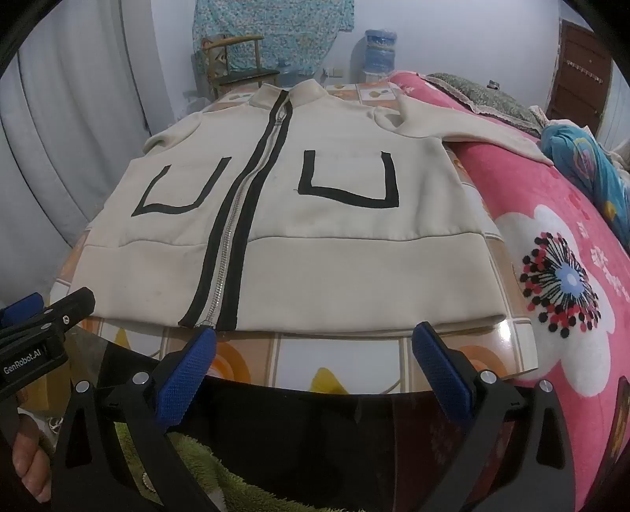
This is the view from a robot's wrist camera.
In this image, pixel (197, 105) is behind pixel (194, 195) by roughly 48.4 in.
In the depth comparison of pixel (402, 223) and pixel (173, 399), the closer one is pixel (173, 399).
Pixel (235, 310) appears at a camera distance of 7.2 in.
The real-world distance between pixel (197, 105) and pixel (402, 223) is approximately 80.2 in.
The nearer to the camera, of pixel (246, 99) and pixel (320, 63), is pixel (246, 99).
